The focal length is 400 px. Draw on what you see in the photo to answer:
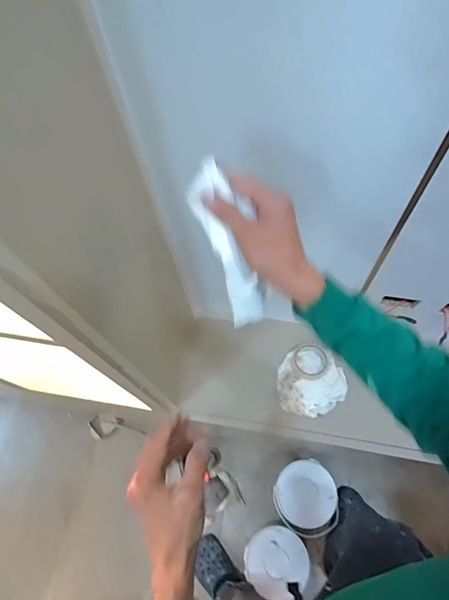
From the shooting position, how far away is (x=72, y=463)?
4.731 feet

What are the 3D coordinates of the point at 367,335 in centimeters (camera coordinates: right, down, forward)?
(14.2, 3.5, 39.2)

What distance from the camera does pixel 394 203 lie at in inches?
22.95

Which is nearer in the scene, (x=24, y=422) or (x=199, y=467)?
(x=199, y=467)

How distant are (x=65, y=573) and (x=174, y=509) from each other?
4.095 ft

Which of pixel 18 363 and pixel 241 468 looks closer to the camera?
pixel 18 363

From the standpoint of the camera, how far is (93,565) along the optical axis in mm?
1364

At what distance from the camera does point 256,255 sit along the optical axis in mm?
392

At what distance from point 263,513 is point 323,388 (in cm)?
64.9

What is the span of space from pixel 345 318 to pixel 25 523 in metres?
1.481

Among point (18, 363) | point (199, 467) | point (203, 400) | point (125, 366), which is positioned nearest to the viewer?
point (199, 467)

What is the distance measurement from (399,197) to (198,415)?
677mm

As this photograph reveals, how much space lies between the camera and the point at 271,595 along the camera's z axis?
1094mm

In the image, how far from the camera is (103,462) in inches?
57.68

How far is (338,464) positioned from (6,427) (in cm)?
122.8

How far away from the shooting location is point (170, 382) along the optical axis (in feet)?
3.133

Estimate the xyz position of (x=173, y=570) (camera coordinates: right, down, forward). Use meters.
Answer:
(-0.047, 0.250, 0.385)

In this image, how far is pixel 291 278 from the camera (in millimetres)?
393

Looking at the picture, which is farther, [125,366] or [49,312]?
[125,366]

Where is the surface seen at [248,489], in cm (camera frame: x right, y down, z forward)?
(8.5, 64.9, 140.5)

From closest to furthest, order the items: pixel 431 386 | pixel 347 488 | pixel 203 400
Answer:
pixel 431 386, pixel 203 400, pixel 347 488

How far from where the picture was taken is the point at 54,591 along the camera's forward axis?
1.314 meters

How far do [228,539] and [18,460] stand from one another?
802 mm
